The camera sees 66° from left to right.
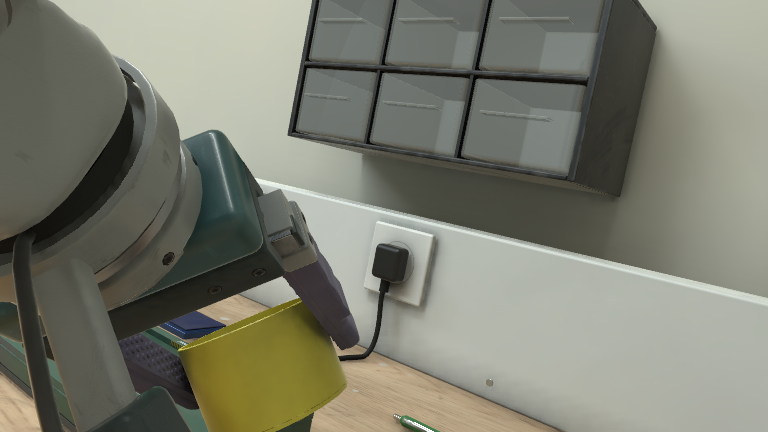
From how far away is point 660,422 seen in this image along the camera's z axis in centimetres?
52.8

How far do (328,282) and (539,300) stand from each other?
41.0cm

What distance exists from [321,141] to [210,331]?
27.5 centimetres

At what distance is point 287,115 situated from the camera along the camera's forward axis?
1.038m

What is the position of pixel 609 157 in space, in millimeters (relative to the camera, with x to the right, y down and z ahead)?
(241, -62, 637)

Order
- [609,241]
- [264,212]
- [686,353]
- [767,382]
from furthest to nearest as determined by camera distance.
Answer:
[609,241] → [686,353] → [767,382] → [264,212]

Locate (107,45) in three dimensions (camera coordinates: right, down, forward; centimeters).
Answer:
(-65.7, -40.5, 141.9)

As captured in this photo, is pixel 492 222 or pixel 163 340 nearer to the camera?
pixel 163 340

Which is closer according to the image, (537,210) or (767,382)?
(767,382)

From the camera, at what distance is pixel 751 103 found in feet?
2.049

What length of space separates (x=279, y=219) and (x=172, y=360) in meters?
0.117

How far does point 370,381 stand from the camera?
2.029 ft

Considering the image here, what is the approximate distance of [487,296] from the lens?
635 mm

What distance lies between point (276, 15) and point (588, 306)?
2.543 feet

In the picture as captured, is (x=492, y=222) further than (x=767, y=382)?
Yes

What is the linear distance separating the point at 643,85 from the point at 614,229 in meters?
0.168

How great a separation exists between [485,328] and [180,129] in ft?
2.762

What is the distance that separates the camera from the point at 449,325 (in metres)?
0.660

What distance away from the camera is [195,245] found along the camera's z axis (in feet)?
0.556

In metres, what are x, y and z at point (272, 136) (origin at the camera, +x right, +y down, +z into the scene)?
(-0.197, -0.141, 1.057)

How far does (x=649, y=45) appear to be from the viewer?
672mm

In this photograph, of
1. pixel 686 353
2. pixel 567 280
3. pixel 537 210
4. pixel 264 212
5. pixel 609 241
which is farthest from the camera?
pixel 537 210

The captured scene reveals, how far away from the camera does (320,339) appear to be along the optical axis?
0.902 feet
